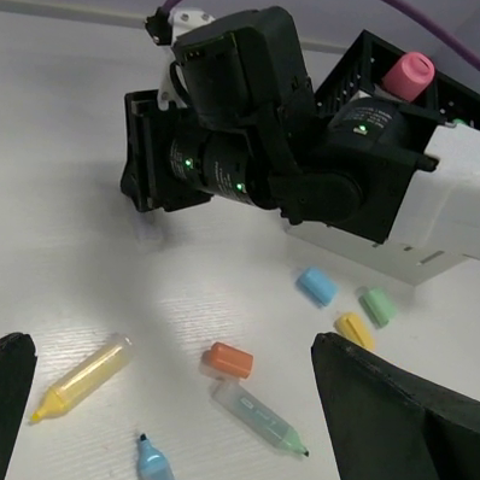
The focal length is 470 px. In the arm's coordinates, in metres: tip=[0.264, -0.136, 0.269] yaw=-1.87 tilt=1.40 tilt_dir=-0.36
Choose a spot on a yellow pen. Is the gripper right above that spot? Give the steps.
Yellow pen: pixel (83, 376)
Spot straight below the gripper: (67, 461)
Gap right in the image ≈ 0.004 m
Gap up in the image ≈ 0.063 m
Image right, in the arm's axes = (cos(yaw), sin(yaw)) = (cos(-1.87), sin(-1.87)) = (-0.295, -0.956)
Image up, in the arm's axes = (-sin(yaw), cos(yaw)) = (0.956, -0.295)
Move = gap right × image right + gap up × image up = 0.004 × (-0.295, -0.956) + 0.063 × (0.956, -0.295) = (0.059, -0.022) m
Goal = tip + move = (0.264, -0.136) + (0.059, -0.022) = (0.323, -0.158) m
Length of the move = √(0.059² + (-0.022)²) = 0.063 m
Lined up (within 0.02 m)? 0.063 ≥ 0.02, so no
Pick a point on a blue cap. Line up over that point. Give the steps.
Blue cap: pixel (317, 286)
Spot straight below the gripper: (67, 461)
Gap right in the image ≈ 0.239 m
Gap up in the image ≈ 0.188 m
Image right, in the arm's axes = (cos(yaw), sin(yaw)) = (cos(-1.87), sin(-1.87)) = (-0.295, -0.956)
Image up, in the arm's axes = (-sin(yaw), cos(yaw)) = (0.956, -0.295)
Move = gap right × image right + gap up × image up = 0.239 × (-0.295, -0.956) + 0.188 × (0.956, -0.295) = (0.109, -0.284) m
Goal = tip + move = (0.264, -0.136) + (0.109, -0.284) = (0.373, -0.420) m
Length of the move = √(0.109² + (-0.284)²) = 0.304 m
Already lined up (within 0.02 m)? 0.304 ≥ 0.02, so no
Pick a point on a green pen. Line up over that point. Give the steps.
Green pen: pixel (258, 417)
Spot straight below the gripper: (67, 461)
Gap right in the image ≈ 0.162 m
Gap up in the image ≈ 0.044 m
Image right, in the arm's axes = (cos(yaw), sin(yaw)) = (cos(-1.87), sin(-1.87)) = (-0.295, -0.956)
Image up, in the arm's axes = (-sin(yaw), cos(yaw)) = (0.956, -0.295)
Move = gap right × image right + gap up × image up = 0.162 × (-0.295, -0.956) + 0.044 × (0.956, -0.295) = (-0.006, -0.168) m
Goal = tip + move = (0.264, -0.136) + (-0.006, -0.168) = (0.258, -0.304) m
Length of the move = √((-0.006)² + (-0.168)²) = 0.168 m
Already lined up (within 0.02 m)? 0.168 ≥ 0.02, so no
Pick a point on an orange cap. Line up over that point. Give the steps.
Orange cap: pixel (228, 361)
Spot straight below the gripper: (67, 461)
Gap right in the image ≈ 0.131 m
Gap up in the image ≈ 0.091 m
Image right, in the arm's axes = (cos(yaw), sin(yaw)) = (cos(-1.87), sin(-1.87)) = (-0.295, -0.956)
Image up, in the arm's axes = (-sin(yaw), cos(yaw)) = (0.956, -0.295)
Move = gap right × image right + gap up × image up = 0.131 × (-0.295, -0.956) + 0.091 × (0.956, -0.295) = (0.048, -0.152) m
Goal = tip + move = (0.264, -0.136) + (0.048, -0.152) = (0.312, -0.288) m
Length of the move = √(0.048² + (-0.152)²) = 0.159 m
Already lined up (within 0.02 m)? 0.159 ≥ 0.02, so no
